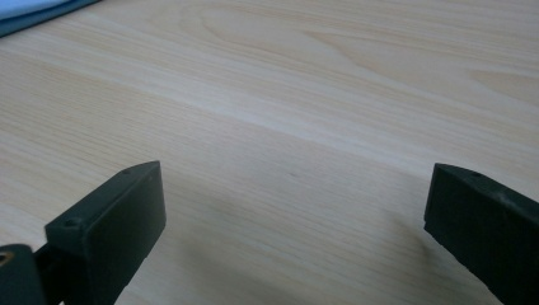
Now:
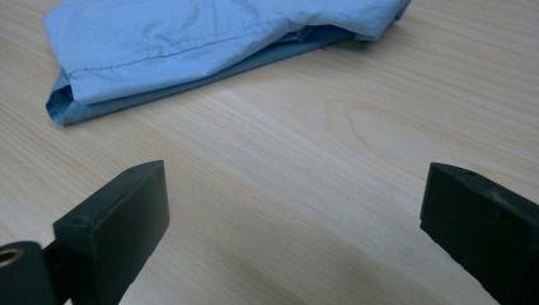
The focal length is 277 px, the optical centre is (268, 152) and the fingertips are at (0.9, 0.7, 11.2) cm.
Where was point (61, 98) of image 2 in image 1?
out of view
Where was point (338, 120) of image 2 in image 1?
[192, 20]
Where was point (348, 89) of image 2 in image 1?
out of view
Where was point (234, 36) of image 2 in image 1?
out of view
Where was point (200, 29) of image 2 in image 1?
out of view
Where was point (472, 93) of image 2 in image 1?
out of view
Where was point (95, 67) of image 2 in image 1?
out of view
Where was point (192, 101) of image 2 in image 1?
[55, 27]
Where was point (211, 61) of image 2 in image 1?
out of view
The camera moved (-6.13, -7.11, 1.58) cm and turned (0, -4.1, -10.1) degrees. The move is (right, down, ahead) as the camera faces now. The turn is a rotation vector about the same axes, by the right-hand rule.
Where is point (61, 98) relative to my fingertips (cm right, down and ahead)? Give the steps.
Same point in image 1: out of view, so can't triangulate
Depth by eye ~ 16.7 cm
Right of the camera = (x - centre x) * depth / focal length = (61 - 268) * 16.7 / 277 = -12.5 cm
Down from the camera = (y - centre y) * depth / focal length = (98 - 152) * 16.7 / 277 = -3.3 cm
Offset = (right, down, depth) - fingertips = (-12.5, -3.3, 16.7) - (0.9, 0.7, 11.2) = (-13.4, -4.0, 5.5) cm
Would the fingertips close on that exact spot? no
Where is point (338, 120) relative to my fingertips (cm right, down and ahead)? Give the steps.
Same point in image 1: (192, 20)
Lens distortion: small
Corrected for the turn = (192, 20) rotated by (0, 4.1, 10.1) degrees = (237, 12)
Parallax in y = 12 - 120 = -108 px
Pixels from centre = 12 - 152 = -140 px
Depth = (focal length * move down - pixels from centre * move ahead) / parallax = (277 * (-7.11) - (-140) * 1.58) / (-108) = (-1969.47 - (-221.2)) / (-108) = -1748.27 / (-108) = 16.2 cm
Right of the camera = (x - centre x) * depth / focal length = (338 - 268) * 16.2 / 277 = 4.1 cm
Down from the camera = (y - centre y) * depth / focal length = (120 - 152) * 16.2 / 277 = -1.9 cm
Offset = (right, down, depth) - fingertips = (4.1, -1.9, 16.2) - (0.9, 0.7, 11.2) = (3.2, -2.6, 5.0) cm
Would the fingertips close on that exact spot? no
